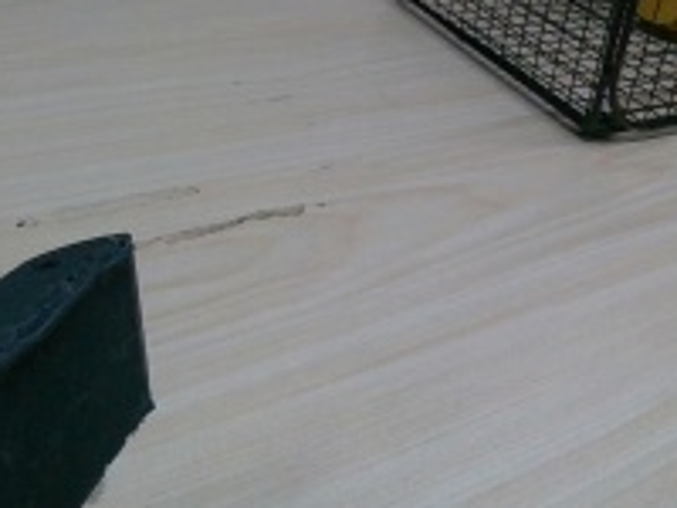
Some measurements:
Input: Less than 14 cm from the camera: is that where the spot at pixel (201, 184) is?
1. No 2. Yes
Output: 1
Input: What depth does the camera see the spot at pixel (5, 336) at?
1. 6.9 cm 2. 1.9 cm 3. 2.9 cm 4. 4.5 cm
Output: 1
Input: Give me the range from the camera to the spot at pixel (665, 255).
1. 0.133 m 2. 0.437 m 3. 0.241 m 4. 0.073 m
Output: 3
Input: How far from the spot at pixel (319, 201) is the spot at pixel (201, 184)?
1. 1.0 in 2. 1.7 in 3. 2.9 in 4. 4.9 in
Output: 2
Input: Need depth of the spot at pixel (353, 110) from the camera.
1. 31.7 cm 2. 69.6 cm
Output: 1
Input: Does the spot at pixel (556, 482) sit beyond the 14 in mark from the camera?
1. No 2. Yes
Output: 1
